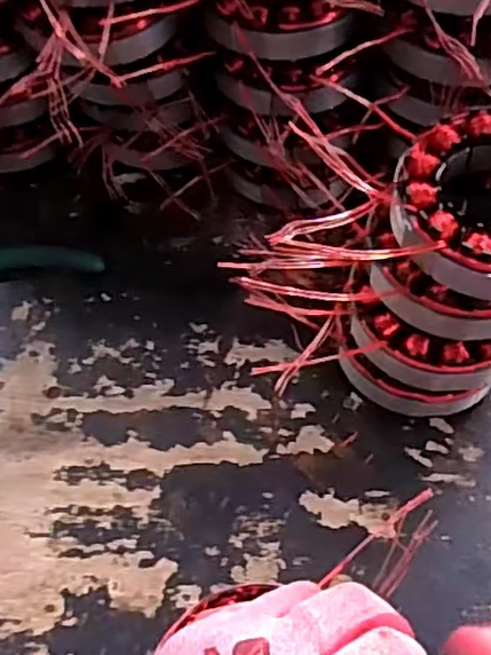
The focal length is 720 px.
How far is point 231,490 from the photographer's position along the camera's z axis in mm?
356

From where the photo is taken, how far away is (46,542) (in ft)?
1.14

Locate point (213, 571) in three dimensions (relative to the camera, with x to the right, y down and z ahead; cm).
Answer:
(-1.4, 11.2, 33.6)

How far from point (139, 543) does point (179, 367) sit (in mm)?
94

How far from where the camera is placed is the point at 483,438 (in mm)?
362

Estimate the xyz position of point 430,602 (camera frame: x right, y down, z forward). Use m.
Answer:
(0.083, 0.124, 0.324)

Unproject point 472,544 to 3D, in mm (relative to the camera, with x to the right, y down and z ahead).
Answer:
(106, 101, 335)

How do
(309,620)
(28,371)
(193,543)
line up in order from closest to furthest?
(309,620)
(193,543)
(28,371)

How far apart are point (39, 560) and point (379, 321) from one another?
0.19 m

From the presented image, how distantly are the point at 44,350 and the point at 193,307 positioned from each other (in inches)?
3.31

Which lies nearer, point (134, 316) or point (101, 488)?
point (101, 488)

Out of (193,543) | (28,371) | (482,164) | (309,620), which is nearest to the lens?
(309,620)

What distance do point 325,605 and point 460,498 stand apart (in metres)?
0.12

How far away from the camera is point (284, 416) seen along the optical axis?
0.37 metres

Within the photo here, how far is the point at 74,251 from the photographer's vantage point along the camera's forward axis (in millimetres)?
430

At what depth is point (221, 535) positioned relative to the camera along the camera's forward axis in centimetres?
34.5

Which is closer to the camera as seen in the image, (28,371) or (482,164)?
(482,164)

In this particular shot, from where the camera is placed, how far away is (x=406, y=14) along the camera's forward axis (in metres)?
0.34

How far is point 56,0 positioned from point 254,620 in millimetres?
274

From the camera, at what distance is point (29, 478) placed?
364mm

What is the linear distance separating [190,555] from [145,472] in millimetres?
47

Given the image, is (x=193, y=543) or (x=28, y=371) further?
(x=28, y=371)

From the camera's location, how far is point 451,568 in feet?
1.08
